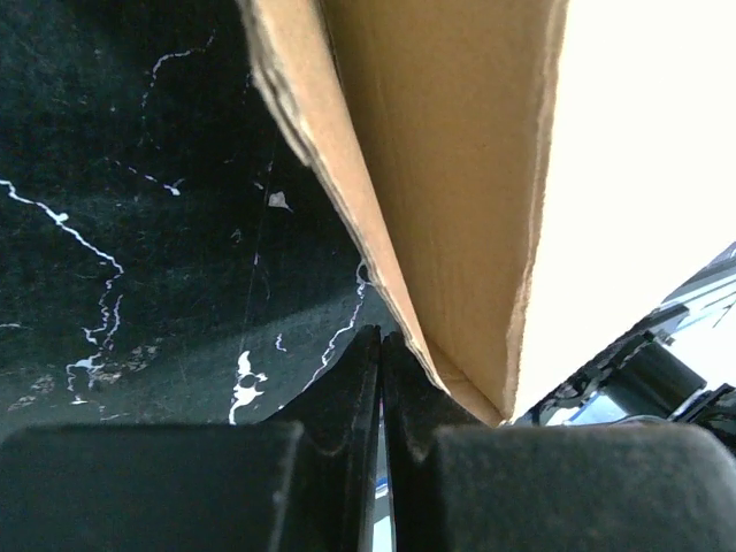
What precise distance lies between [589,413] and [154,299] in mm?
442

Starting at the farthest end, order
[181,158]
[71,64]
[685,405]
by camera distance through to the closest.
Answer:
[685,405], [181,158], [71,64]

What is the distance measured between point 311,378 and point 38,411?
0.275ft

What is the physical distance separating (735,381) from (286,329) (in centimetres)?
66.6

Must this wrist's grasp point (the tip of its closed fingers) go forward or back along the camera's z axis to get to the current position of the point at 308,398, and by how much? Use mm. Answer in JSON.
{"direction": "back", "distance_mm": 57}

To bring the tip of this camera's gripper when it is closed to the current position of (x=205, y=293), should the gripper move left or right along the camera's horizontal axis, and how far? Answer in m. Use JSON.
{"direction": "left", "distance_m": 0.046}

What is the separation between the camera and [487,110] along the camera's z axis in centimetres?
7.0

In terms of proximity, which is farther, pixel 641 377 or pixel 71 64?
pixel 641 377

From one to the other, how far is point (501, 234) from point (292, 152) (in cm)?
5.8

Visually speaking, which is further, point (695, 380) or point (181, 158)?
point (695, 380)

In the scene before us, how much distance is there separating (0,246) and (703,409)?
42.9 centimetres

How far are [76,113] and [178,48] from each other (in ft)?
0.069

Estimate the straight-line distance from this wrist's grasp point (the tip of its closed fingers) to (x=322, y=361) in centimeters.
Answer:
3.7

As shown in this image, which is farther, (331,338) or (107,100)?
(331,338)

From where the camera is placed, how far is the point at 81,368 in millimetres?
123

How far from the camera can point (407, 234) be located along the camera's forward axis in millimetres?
104

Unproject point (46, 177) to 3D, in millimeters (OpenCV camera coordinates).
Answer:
(-58, -18, 92)

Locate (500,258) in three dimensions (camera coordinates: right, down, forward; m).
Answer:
(0.023, -0.003, 0.086)

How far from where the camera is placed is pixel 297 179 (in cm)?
12.4

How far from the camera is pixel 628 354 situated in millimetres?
395

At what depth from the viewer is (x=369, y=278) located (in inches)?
6.46

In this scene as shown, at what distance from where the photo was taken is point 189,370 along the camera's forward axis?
144 millimetres

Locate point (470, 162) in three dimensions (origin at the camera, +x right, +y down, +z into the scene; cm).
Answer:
(1.6, -1.8, 7.9)

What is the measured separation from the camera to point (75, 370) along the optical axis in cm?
12.2

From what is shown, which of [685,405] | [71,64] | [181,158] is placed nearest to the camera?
[71,64]

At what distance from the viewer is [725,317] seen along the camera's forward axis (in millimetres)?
600

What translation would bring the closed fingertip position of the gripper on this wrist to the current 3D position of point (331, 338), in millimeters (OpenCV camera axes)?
(-16, 3, 24)
